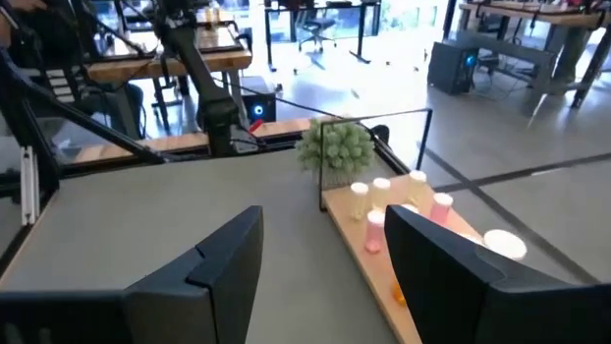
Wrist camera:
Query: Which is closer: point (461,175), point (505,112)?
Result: Point (461,175)
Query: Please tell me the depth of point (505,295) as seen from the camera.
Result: 0.06m
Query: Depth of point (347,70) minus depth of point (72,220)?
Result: 3.48m
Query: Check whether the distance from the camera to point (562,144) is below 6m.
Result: Yes
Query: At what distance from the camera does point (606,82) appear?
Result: 3.68m
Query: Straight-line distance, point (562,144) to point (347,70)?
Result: 2.39m
